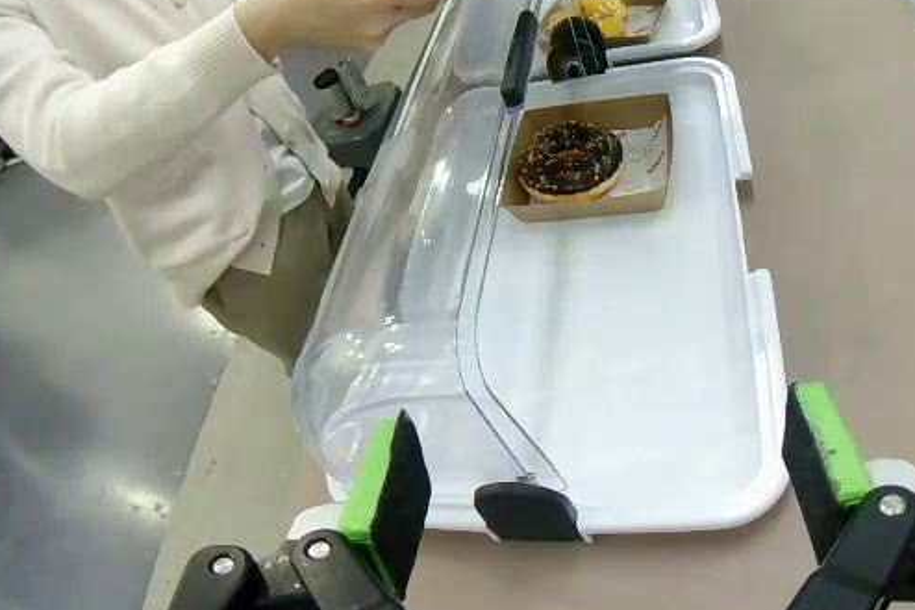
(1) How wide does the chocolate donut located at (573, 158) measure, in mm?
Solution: ~91 millimeters
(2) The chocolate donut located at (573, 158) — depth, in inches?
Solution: ~22.9 inches
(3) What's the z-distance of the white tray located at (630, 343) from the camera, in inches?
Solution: ~18.3 inches
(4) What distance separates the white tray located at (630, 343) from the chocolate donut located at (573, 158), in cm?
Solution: ~18.4 centimeters
